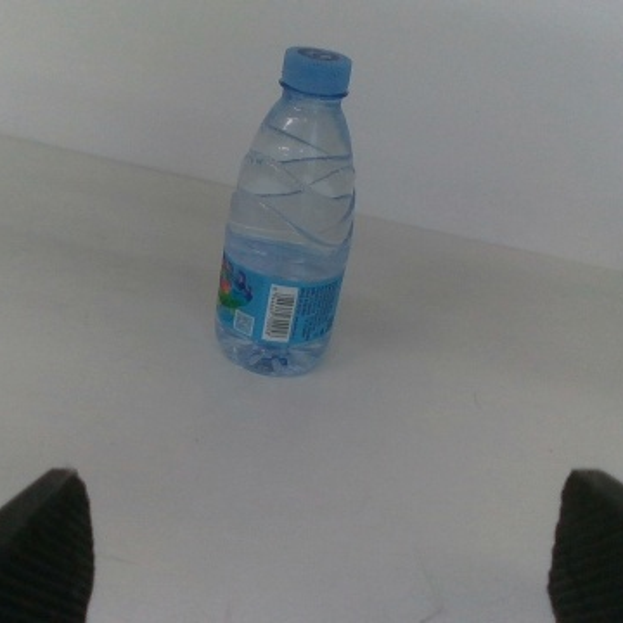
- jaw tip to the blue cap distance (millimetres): 273
